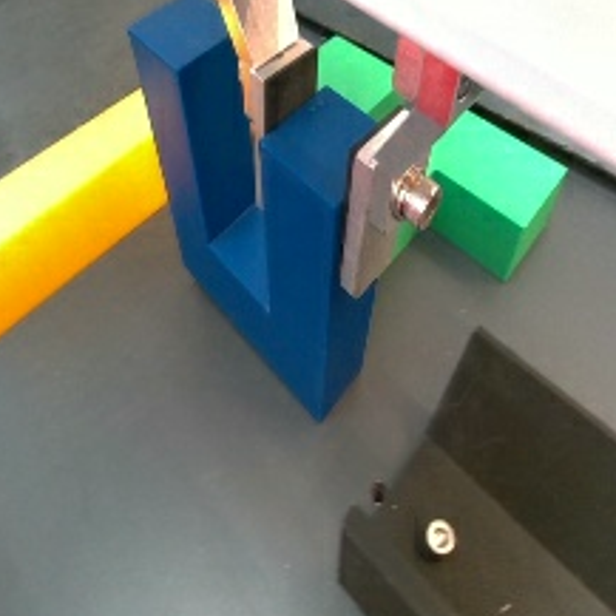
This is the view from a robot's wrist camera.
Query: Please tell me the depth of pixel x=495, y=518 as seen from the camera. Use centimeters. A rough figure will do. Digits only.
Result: 17
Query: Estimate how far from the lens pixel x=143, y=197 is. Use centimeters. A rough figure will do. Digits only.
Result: 26
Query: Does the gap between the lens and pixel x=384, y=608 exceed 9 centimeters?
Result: Yes.
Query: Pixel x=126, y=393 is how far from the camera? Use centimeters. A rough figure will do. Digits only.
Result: 21
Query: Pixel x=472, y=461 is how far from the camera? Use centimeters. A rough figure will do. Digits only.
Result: 18
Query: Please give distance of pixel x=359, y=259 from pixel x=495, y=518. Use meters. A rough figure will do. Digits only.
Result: 0.10
